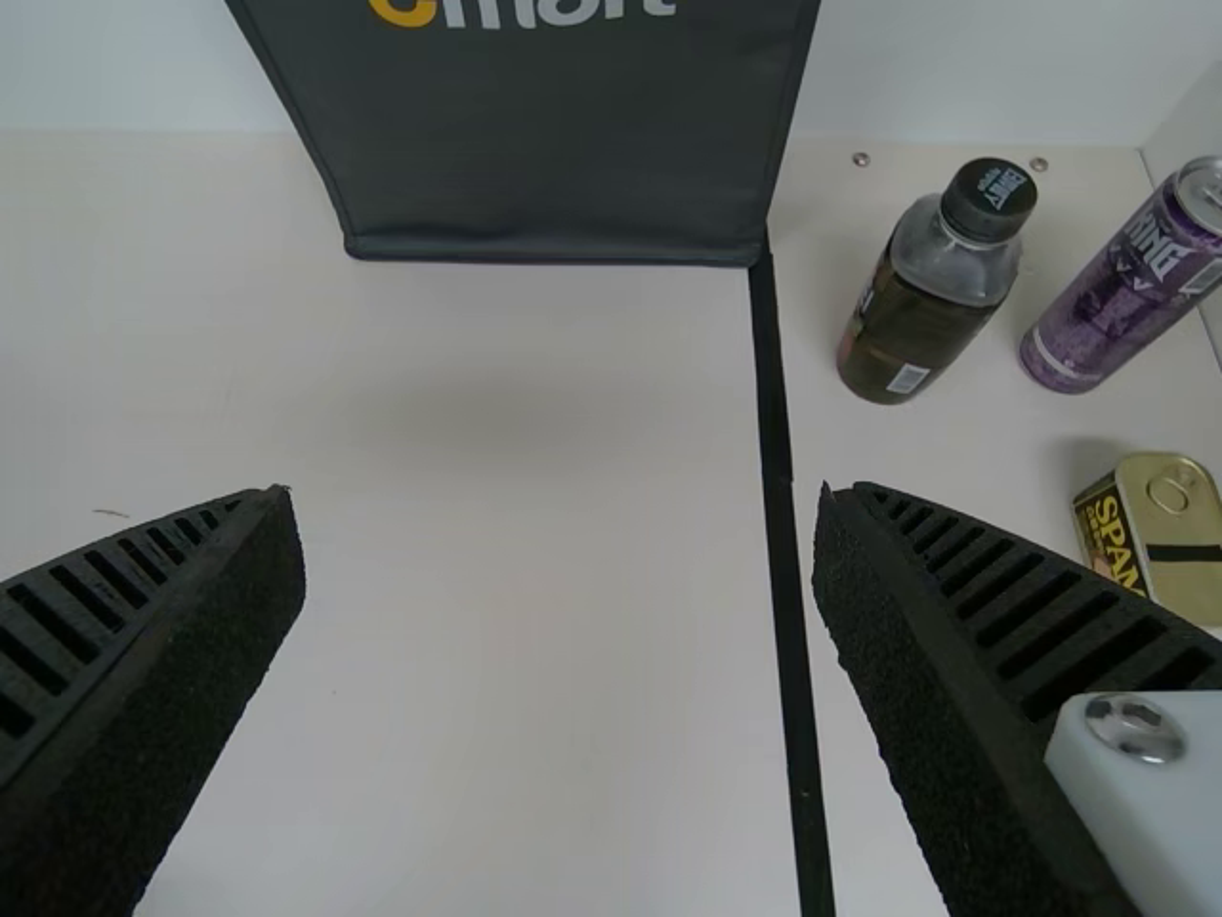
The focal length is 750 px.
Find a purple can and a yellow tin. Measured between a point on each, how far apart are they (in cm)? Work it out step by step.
Purple can: pixel (1127, 276), depth: about 41.2 cm
Yellow tin: pixel (1163, 535), depth: about 41.2 cm
Offset in the image plane: about 14.6 cm
Depth offset = 41.2 - 41.2 = 0.0 cm
Distance = sqrt(offset in the image plane^2 + depth offset^2) = sqrt(14.6^2 + 0.0^2) = 14.6 cm
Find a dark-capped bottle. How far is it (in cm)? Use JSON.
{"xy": [928, 297], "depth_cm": 39.5}
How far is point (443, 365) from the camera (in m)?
0.51
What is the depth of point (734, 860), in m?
0.38
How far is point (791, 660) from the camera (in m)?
0.43
